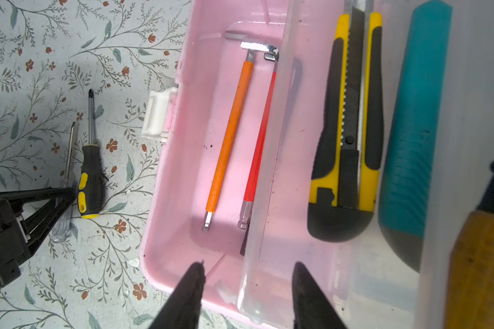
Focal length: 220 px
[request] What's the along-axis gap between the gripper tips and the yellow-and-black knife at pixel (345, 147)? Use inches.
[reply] I'd say 2.4 inches.
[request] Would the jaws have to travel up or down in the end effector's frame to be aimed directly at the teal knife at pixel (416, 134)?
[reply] Go up.
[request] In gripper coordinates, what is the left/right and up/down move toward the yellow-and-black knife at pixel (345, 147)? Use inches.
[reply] You'd move 2.5 inches right and 1.0 inches up.
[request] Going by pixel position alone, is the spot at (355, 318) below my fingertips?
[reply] Yes.
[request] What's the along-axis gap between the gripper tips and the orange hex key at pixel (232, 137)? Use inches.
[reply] I'd say 6.3 inches.
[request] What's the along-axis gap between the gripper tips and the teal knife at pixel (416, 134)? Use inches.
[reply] I'd say 2.3 inches.
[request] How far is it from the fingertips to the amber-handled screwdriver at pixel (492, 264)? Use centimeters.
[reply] About 9.5 centimeters straight-line.
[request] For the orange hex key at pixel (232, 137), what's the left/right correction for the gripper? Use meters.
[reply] 0.014 meters left, more or less.
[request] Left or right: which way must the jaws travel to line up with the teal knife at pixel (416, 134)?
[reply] The teal knife at pixel (416, 134)? right.
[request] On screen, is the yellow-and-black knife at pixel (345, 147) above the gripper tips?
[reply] Yes.
